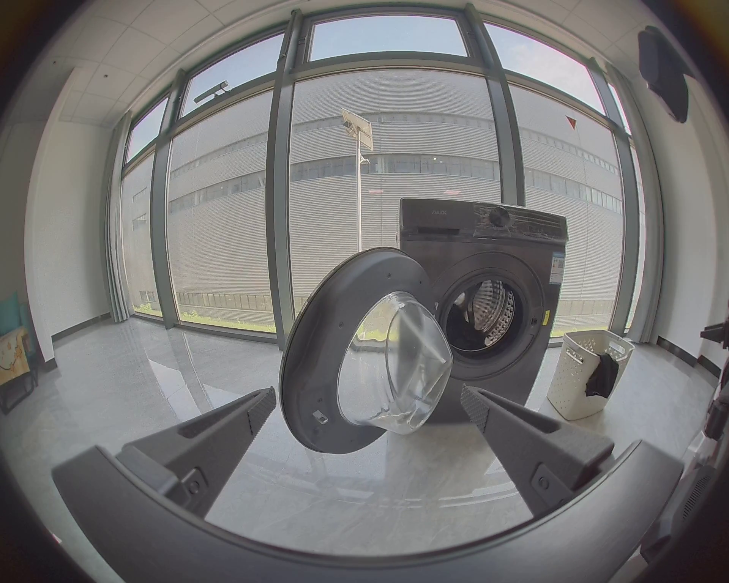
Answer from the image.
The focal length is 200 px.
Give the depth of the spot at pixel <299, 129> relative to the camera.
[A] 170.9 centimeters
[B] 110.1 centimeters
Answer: B
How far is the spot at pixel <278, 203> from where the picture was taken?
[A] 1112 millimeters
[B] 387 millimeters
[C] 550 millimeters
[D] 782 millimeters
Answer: A
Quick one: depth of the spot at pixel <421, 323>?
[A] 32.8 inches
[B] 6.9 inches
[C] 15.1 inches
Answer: C
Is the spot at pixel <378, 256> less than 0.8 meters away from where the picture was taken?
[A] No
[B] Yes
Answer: B
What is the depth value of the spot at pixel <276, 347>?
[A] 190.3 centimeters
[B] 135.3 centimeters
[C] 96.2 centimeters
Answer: B
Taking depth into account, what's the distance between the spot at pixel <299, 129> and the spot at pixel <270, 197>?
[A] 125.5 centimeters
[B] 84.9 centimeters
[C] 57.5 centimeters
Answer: C
